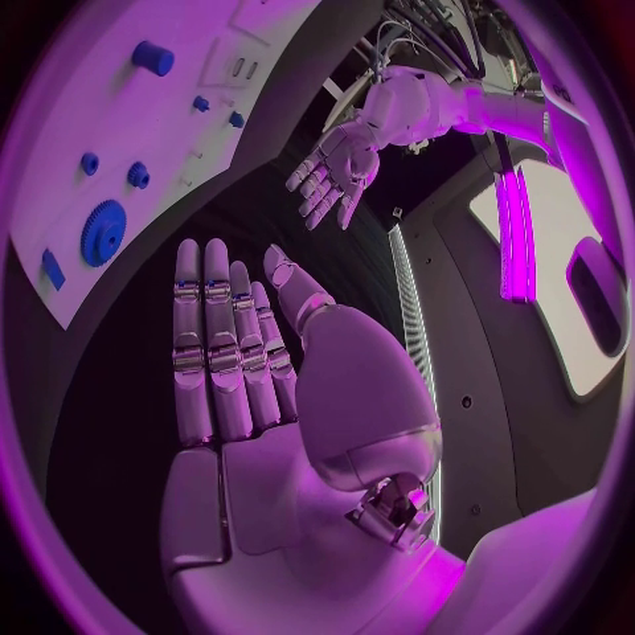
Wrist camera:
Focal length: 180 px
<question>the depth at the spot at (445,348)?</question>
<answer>1.31 m</answer>
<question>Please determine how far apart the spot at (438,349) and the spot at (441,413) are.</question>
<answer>0.47 m</answer>
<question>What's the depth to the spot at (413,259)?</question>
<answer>2.08 m</answer>
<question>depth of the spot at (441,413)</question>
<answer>1.09 m</answer>
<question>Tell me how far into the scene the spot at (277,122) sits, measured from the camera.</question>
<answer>0.39 m</answer>
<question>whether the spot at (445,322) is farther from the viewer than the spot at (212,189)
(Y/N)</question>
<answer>Y</answer>
